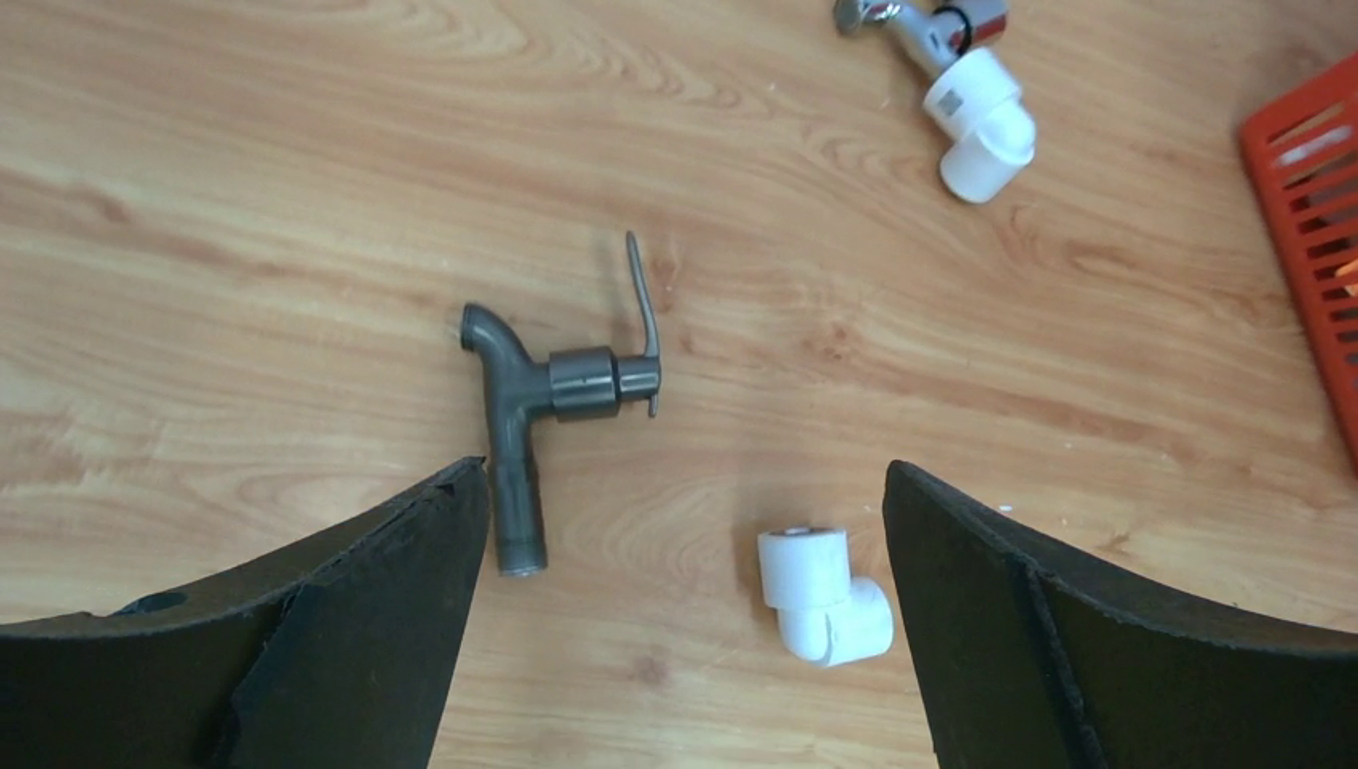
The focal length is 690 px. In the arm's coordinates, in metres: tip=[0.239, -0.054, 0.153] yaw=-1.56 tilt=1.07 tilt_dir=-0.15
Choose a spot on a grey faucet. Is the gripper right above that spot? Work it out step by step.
Grey faucet: pixel (577, 385)
Where the gripper would land: (584, 485)
Offset right in the image ≈ -0.009 m
Offset up in the image ≈ 0.037 m
Image right, in the arm's axes = (cos(yaw), sin(yaw)) = (cos(-1.56), sin(-1.56)) = (0.011, -1.000)
Image up, in the arm's axes = (-sin(yaw), cos(yaw)) = (1.000, 0.011)
Move = offset right × image right + offset up × image up = -0.009 × (0.011, -1.000) + 0.037 × (1.000, 0.011) = (0.037, 0.009) m
New position = tip + move = (0.239, -0.054) + (0.037, 0.009) = (0.276, -0.045) m
Distance to move = √(0.037² + 0.009²) = 0.038 m
Lined up (within 0.02 m)? 0.038 ≥ 0.02, so no
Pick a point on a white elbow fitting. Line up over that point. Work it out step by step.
White elbow fitting: pixel (836, 624)
Where the gripper would land: (584, 485)
Offset right in the image ≈ 0.099 m
Offset up in the image ≈ -0.055 m
Image right, in the arm's axes = (cos(yaw), sin(yaw)) = (cos(-1.56), sin(-1.56)) = (0.011, -1.000)
Image up, in the arm's axes = (-sin(yaw), cos(yaw)) = (1.000, 0.011)
Move = offset right × image right + offset up × image up = 0.099 × (0.011, -1.000) + (-0.055) × (1.000, 0.011) = (-0.054, -0.100) m
New position = tip + move = (0.239, -0.054) + (-0.054, -0.100) = (0.185, -0.154) m
Distance to move = √((-0.054)² + (-0.100)²) = 0.114 m
Lined up before the move (within 0.02 m)? 0.114 ≥ 0.02, so no
